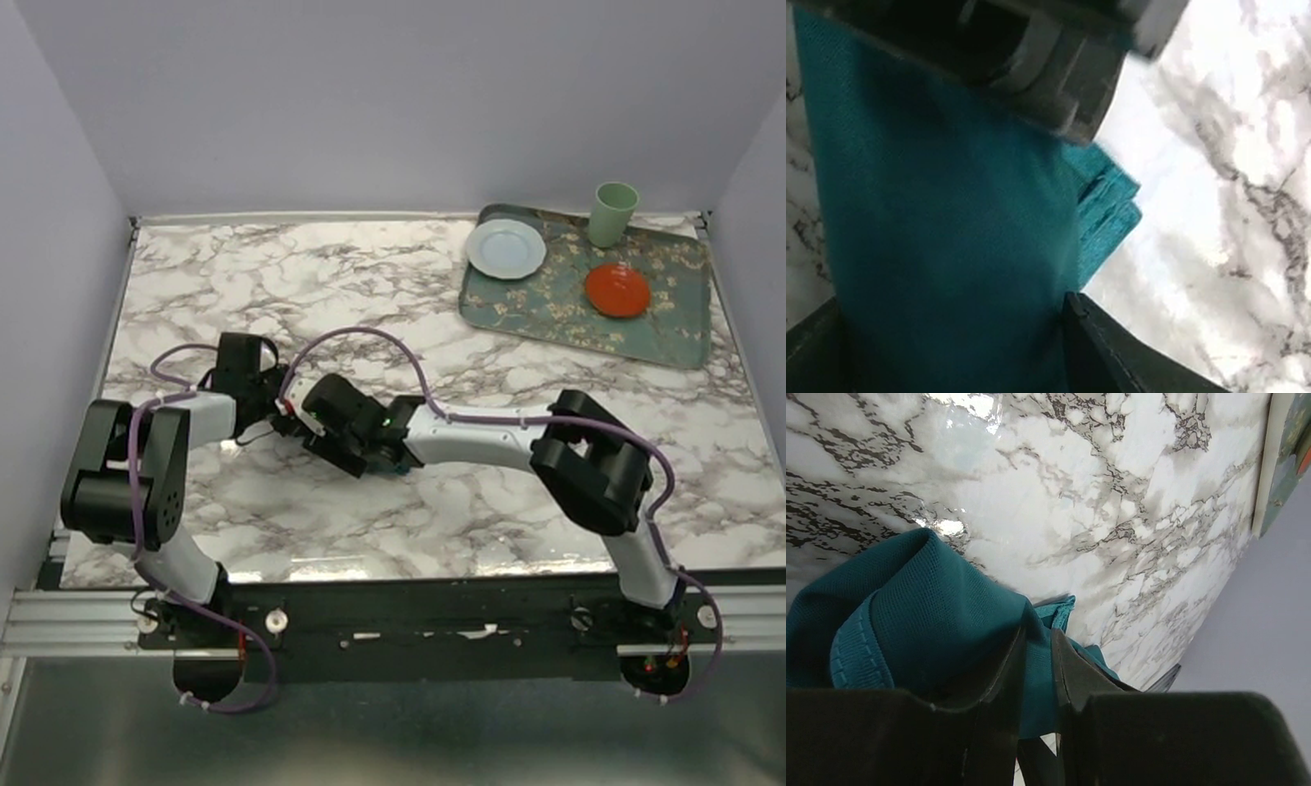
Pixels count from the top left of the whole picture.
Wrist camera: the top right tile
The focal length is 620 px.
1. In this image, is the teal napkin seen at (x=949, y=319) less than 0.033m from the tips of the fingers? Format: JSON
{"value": true}
